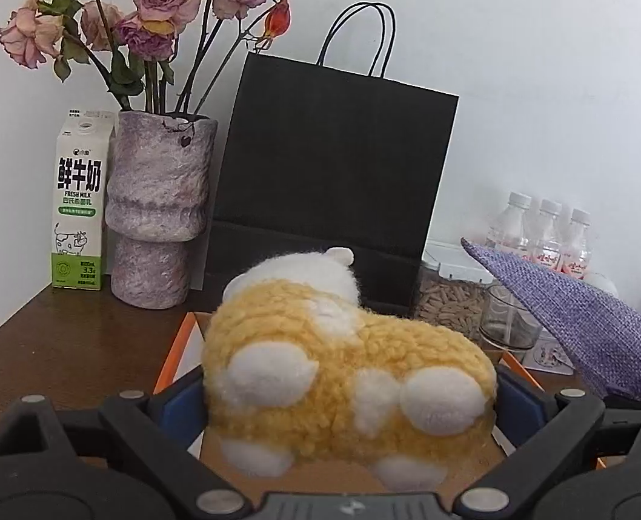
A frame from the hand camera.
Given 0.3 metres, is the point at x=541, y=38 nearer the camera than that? no
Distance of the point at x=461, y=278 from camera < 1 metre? yes
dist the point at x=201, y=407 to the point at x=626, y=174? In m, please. 0.788 metres
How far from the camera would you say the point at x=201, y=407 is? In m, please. 0.122 metres
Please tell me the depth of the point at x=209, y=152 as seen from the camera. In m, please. 0.533 metres
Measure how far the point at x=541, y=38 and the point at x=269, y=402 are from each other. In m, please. 0.688 metres
